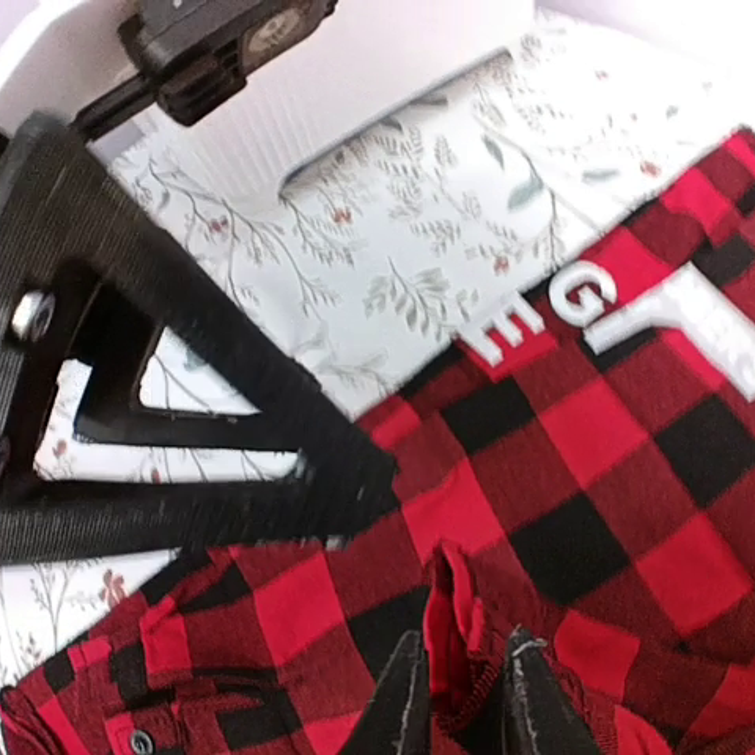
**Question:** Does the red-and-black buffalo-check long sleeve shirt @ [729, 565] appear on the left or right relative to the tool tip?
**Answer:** Right.

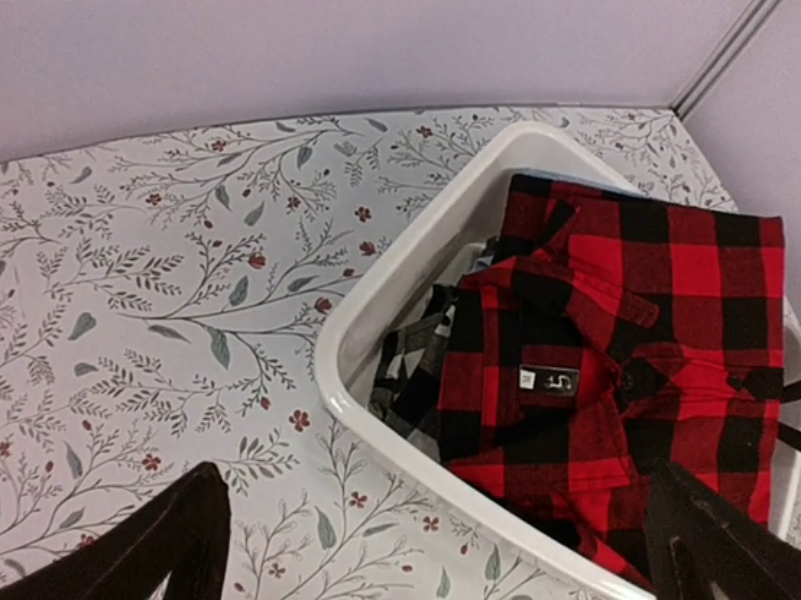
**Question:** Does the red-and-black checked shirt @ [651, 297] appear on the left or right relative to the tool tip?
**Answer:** Right.

